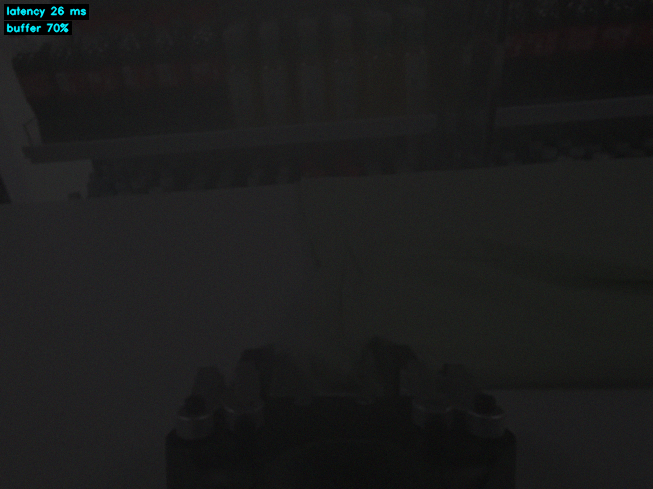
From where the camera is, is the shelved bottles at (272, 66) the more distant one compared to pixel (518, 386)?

yep

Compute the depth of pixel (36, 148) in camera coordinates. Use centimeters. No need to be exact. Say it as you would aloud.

ninety-two centimetres

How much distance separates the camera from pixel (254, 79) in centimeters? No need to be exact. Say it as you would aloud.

ninety centimetres

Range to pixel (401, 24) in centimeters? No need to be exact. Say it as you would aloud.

eighty-nine centimetres

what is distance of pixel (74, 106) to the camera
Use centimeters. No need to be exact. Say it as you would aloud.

eighty-nine centimetres

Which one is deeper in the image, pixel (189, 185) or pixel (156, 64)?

pixel (189, 185)

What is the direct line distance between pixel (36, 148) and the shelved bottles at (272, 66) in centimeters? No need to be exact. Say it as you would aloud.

fifty-five centimetres

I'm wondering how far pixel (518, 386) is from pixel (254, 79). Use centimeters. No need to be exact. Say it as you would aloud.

eighty-two centimetres

